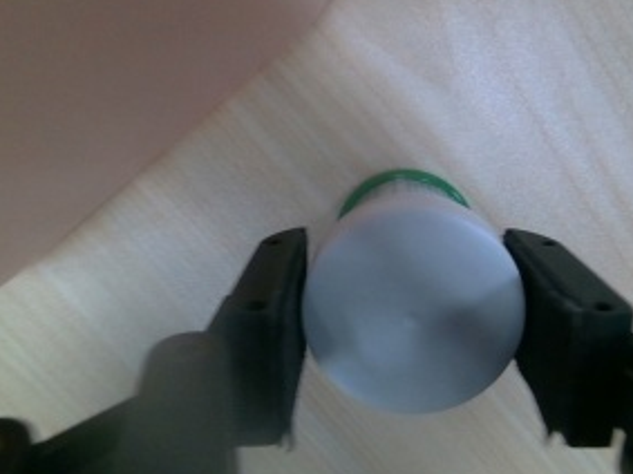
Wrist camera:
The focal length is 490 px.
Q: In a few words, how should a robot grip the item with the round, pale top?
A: Gently, from opposite sides
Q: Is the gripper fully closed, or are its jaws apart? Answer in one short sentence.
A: The gripper's jaws are apart, with an object between them.
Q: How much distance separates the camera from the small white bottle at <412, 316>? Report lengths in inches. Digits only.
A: 3.1
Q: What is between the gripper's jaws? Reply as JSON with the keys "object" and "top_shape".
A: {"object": "bottle or container with a pale grey top", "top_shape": "round"}
